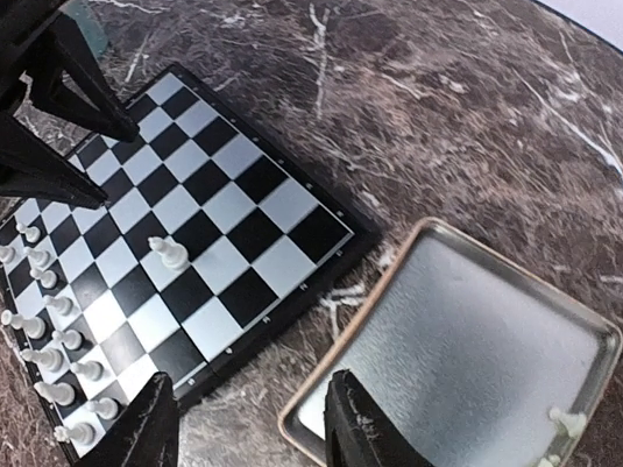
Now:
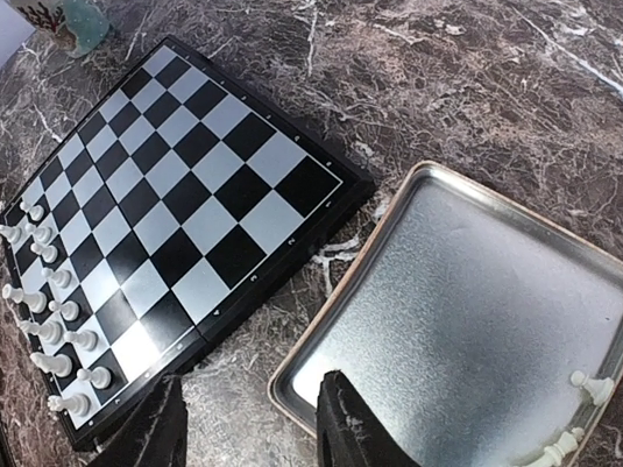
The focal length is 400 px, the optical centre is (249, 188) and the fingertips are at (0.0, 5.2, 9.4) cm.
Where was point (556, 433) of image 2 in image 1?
[534, 460]
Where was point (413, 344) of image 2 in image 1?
[413, 383]
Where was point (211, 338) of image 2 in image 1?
[222, 374]
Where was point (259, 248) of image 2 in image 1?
[271, 291]
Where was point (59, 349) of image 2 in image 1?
[60, 378]
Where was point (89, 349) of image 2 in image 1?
[94, 380]
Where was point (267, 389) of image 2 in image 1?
[276, 423]
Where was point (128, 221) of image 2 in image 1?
[135, 254]
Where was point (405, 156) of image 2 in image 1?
[409, 209]
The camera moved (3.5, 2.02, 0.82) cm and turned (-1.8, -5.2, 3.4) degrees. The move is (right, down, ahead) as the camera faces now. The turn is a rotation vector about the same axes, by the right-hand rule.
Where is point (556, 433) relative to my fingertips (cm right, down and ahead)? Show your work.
Same point in image 1: (534, 460)
Lens distortion: too large to triangulate
Estimated depth ≈ 13.8 cm
Right of the camera ≈ 16.0 cm
Down from the camera ≈ 12.8 cm
Offset = (right, down, depth) - fingertips = (16.0, 12.8, 13.8) - (0.0, 5.2, 9.4) = (16.0, 7.6, 4.4) cm
Between the fingers? no
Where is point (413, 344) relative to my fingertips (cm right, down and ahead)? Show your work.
Same point in image 1: (413, 383)
Lens distortion: too large to triangulate
Estimated depth ≈ 19.6 cm
Right of the camera ≈ 9.0 cm
Down from the camera ≈ 8.6 cm
Offset = (right, down, depth) - fingertips = (9.0, 8.6, 19.6) - (0.0, 5.2, 9.4) = (9.0, 3.4, 10.2) cm
Between the fingers? no
